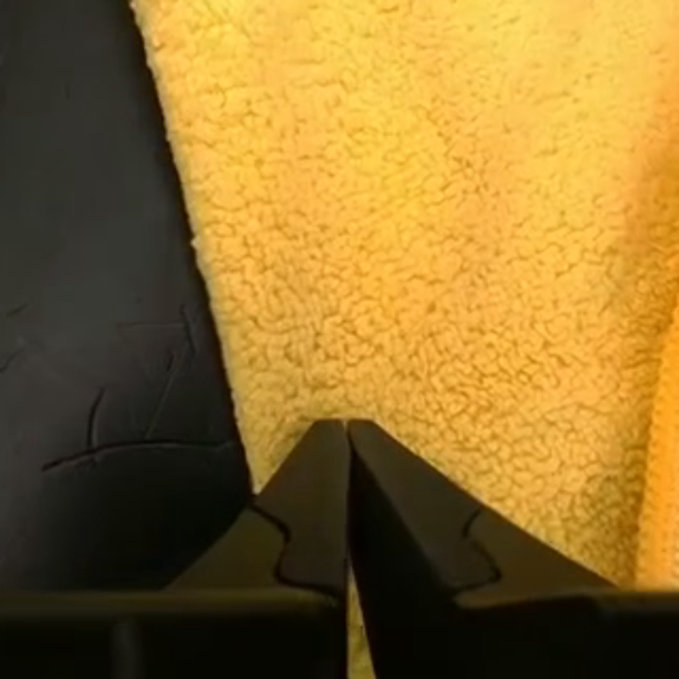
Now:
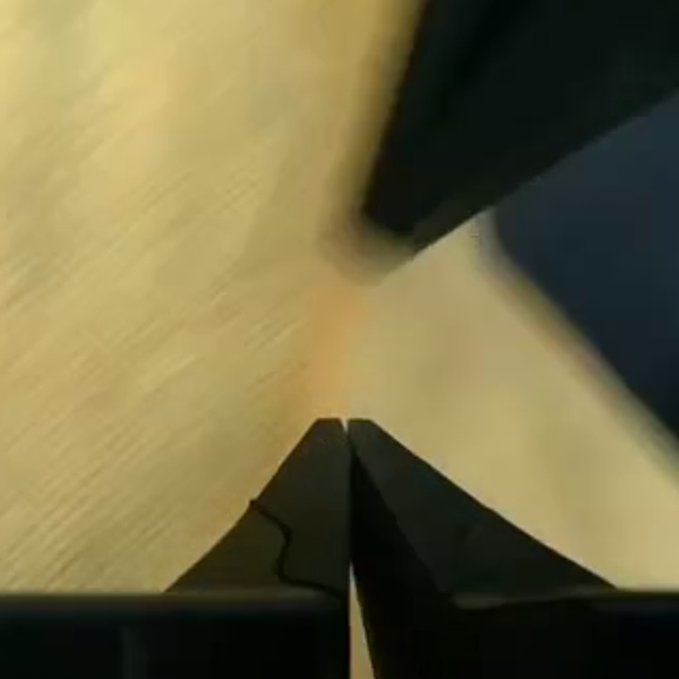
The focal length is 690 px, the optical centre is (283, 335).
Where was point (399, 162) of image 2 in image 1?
moved
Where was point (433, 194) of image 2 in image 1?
moved
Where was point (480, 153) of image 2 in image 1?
moved
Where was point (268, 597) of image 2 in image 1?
on the gripper
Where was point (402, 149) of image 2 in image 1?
moved
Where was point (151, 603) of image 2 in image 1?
on the gripper
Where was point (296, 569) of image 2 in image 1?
on the gripper
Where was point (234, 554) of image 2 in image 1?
on the gripper
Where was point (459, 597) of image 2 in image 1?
on the gripper
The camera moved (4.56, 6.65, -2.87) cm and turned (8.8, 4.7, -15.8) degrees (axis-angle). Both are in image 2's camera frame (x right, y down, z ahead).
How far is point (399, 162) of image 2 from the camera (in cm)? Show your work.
In image 1: it moved, so can't triangulate
Estimated depth ≈ 10.0 cm
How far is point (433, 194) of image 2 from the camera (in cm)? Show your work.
In image 1: it moved, so can't triangulate
Estimated depth ≈ 10.2 cm
